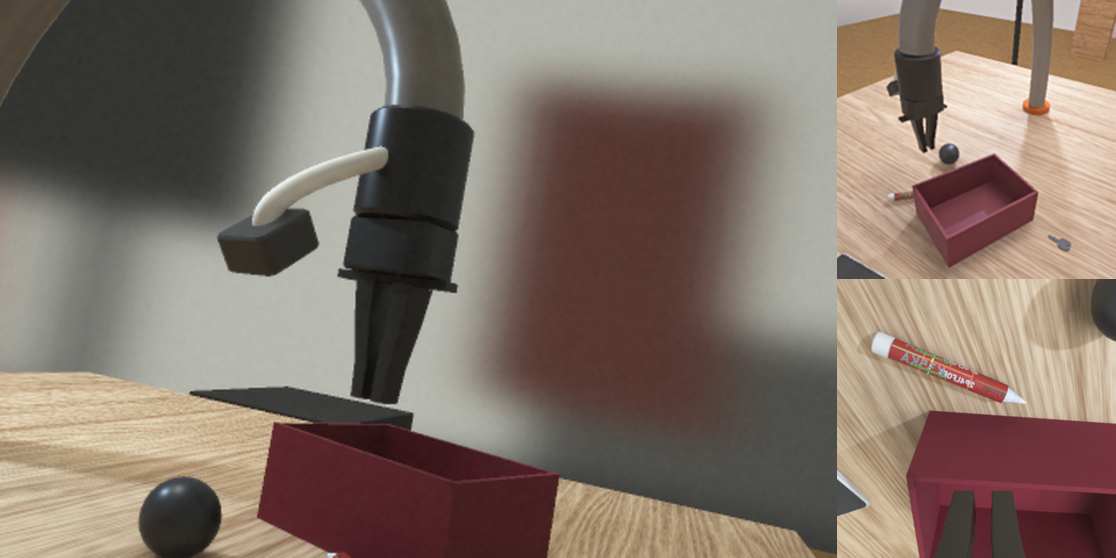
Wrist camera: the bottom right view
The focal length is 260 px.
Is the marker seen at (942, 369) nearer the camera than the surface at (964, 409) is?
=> Yes
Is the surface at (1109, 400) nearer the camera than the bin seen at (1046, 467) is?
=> No
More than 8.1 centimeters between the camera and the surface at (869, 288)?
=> Yes
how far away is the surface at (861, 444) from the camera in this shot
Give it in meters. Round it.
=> Depth: 0.27 meters.
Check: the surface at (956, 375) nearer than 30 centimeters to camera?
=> Yes
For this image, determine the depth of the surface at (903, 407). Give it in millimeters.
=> Approximately 243 millimeters.
